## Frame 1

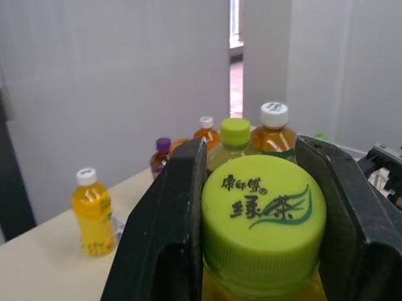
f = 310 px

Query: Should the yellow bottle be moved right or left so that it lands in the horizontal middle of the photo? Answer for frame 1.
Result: right
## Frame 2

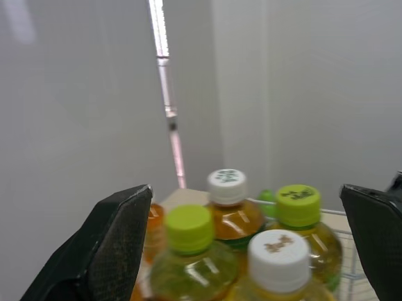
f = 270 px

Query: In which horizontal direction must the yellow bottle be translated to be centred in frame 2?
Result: left
